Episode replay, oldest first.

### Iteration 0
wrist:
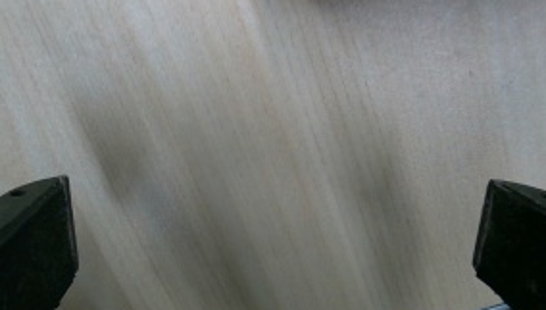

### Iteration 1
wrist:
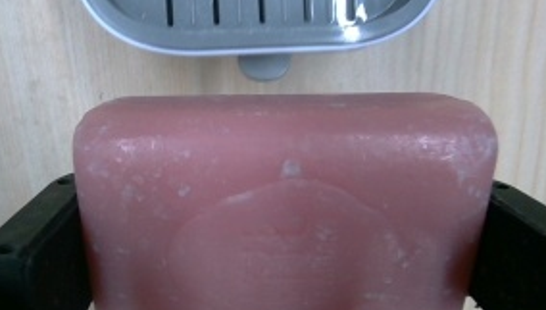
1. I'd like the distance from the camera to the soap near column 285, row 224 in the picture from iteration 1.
3.0 in.
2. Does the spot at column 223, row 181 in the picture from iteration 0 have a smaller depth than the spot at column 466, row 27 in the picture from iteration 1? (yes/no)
Yes.
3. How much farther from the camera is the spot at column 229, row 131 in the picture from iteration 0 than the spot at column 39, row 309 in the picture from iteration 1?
1.9 in.
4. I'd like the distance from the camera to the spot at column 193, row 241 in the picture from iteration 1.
3.0 in.
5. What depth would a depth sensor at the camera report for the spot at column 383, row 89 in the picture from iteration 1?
8.3 in.
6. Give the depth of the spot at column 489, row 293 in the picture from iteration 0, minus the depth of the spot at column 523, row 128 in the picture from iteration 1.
-3.7 in.
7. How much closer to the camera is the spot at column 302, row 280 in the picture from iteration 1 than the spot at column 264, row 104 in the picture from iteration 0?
1.2 in.
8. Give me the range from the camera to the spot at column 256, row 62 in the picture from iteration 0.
4.2 in.
